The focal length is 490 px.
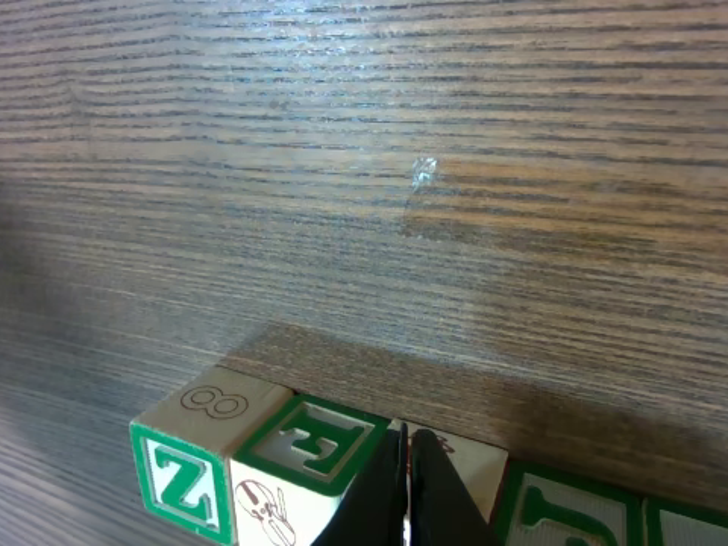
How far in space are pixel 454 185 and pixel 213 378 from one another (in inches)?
3.57

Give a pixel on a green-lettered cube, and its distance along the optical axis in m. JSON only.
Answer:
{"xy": [314, 449], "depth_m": 0.119}

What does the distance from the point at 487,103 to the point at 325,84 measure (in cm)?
3.6

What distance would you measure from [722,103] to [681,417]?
0.200 ft

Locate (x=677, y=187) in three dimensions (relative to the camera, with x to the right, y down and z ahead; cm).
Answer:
(5.6, -1.5, 8.3)

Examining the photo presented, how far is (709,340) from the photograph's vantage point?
0.09 meters

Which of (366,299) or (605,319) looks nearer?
(605,319)

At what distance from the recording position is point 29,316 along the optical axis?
188 millimetres

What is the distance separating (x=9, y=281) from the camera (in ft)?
0.61

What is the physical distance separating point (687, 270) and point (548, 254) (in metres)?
0.03

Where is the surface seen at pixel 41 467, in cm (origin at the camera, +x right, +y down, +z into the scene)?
(-13.7, 8.3, 22.1)

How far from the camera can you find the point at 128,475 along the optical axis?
0.19 meters

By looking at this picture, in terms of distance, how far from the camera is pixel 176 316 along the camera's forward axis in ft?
0.50

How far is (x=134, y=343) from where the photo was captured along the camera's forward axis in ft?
0.55

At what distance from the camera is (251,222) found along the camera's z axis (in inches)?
5.07

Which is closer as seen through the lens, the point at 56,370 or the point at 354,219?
the point at 354,219

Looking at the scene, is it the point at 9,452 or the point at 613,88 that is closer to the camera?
the point at 613,88

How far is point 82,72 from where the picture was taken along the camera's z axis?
5.47 inches
